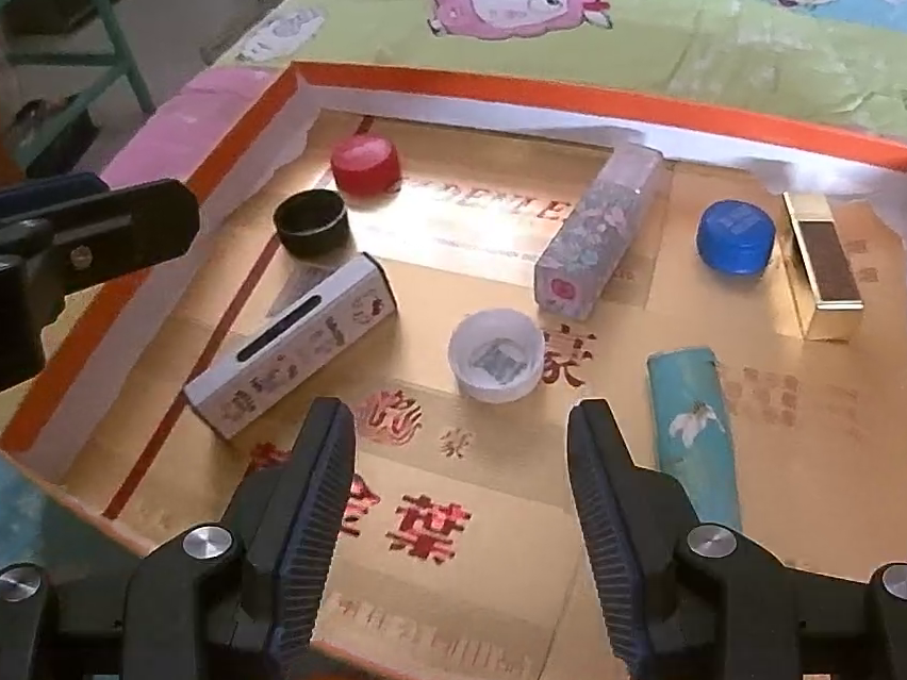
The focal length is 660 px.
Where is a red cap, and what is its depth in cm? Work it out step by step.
Pixel: (365, 164)
Opposite edges: (332, 176), (399, 159)
Apparent size = sqrt((399 - 332)^2 + (176 - 159)^2) = 69 px
Real size: about 3.0 cm
Distance = focal length * real size / apparent size = 660 * 3.0 / 69 = 28.7 cm
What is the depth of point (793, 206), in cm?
22.4
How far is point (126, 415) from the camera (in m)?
0.218
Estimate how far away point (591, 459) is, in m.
0.102
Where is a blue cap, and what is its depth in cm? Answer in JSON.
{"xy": [734, 235], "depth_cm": 22.4}
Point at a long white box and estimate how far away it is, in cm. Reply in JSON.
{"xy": [293, 357], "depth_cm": 20.8}
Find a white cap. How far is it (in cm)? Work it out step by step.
Pixel: (495, 353)
Opposite edges: (447, 355), (544, 355)
Apparent size = 544 - 447 = 97 px
Real size: about 3.1 cm
Distance = focal length * real size / apparent size = 660 * 3.1 / 97 = 21.1 cm
